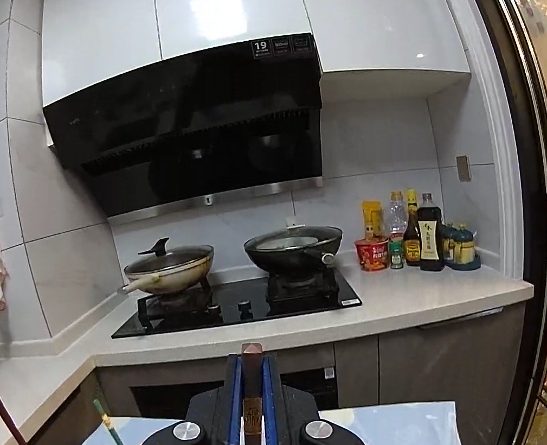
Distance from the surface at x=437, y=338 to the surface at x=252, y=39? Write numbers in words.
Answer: Ninety-nine centimetres
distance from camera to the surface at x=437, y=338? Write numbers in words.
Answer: Eighty-one centimetres
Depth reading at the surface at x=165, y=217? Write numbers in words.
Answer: One hundred thirty-seven centimetres
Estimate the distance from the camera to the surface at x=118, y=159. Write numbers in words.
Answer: One hundred twelve centimetres
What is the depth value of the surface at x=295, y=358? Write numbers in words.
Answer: Eighty-two centimetres
